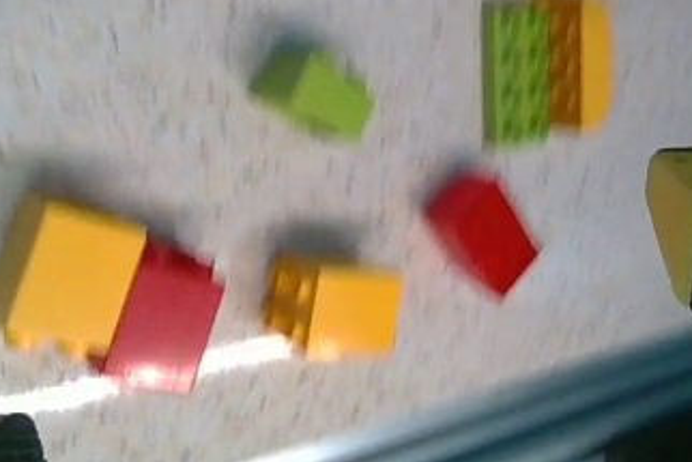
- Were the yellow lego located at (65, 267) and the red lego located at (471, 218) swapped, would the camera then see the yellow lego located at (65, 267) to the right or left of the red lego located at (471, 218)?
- Right.
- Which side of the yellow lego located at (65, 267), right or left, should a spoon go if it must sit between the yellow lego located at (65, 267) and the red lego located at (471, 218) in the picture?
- Right.
